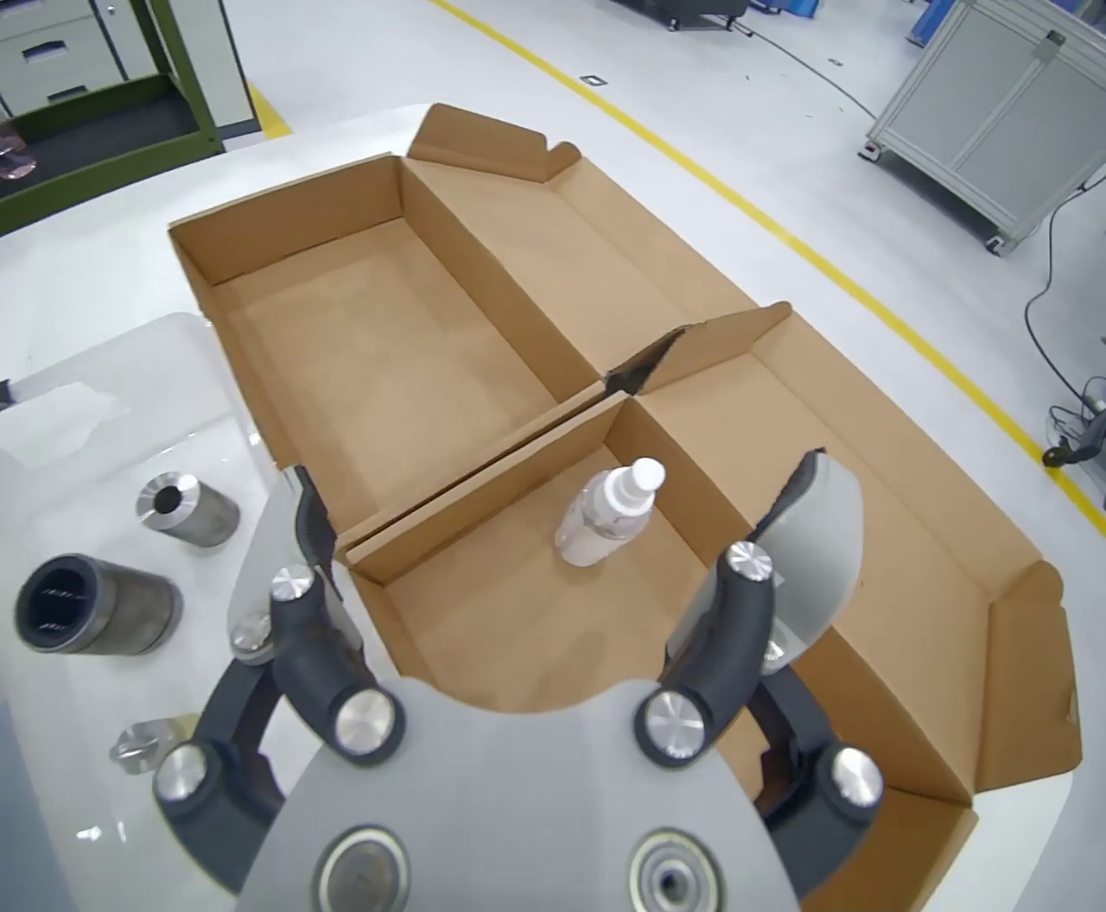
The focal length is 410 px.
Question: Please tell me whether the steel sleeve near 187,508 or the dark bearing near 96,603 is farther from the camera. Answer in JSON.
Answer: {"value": "steel sleeve"}

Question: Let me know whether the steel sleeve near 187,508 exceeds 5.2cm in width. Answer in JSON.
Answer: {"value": false}

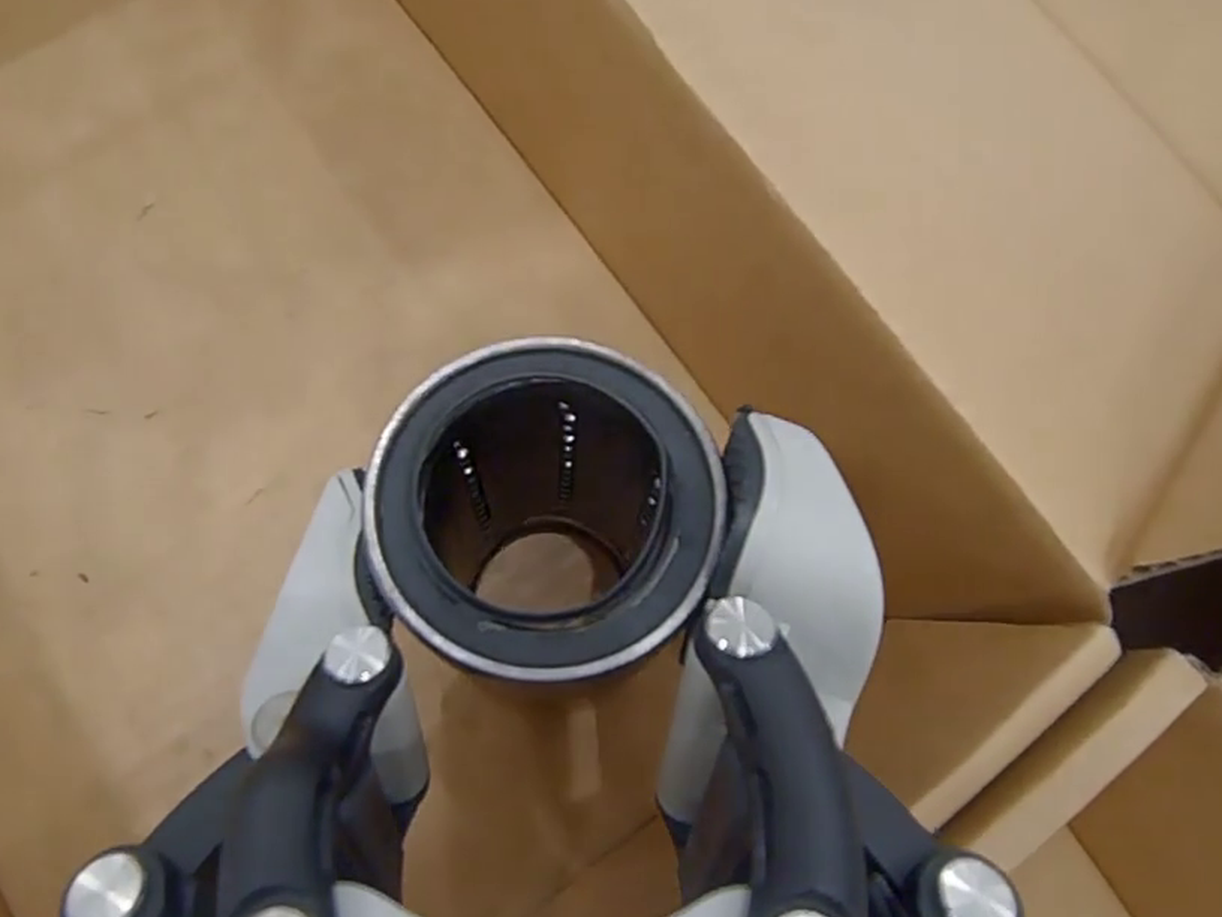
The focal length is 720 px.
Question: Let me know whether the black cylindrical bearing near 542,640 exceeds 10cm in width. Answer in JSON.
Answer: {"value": false}

